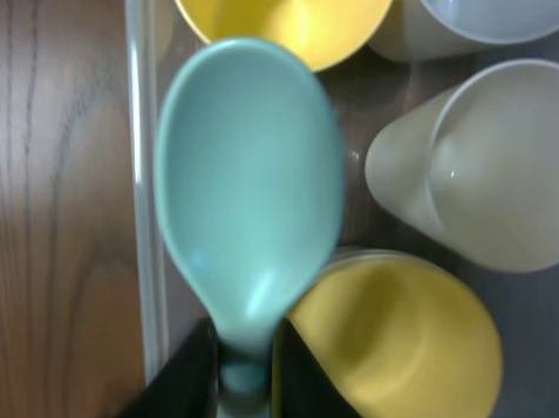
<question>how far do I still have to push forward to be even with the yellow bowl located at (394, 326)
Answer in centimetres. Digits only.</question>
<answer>7.8</answer>
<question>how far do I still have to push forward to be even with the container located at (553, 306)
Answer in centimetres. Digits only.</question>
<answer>12.8</answer>
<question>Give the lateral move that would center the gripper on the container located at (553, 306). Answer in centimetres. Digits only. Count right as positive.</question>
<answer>+20.4</answer>
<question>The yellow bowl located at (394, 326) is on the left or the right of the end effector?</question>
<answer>right</answer>
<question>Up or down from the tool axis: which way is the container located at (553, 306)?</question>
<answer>down</answer>
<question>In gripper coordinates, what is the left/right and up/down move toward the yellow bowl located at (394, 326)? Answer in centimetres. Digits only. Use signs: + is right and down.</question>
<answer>(+7.6, +6.1)</answer>
